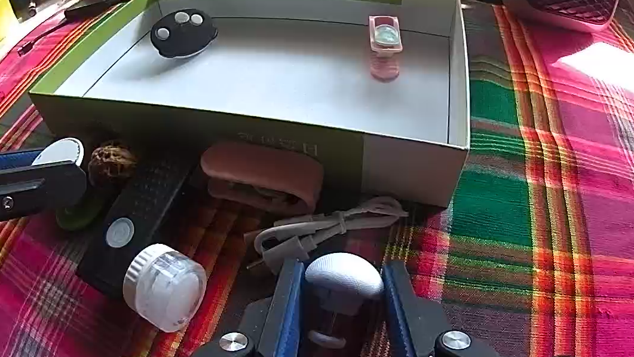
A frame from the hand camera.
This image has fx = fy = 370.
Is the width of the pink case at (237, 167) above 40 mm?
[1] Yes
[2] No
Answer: 2
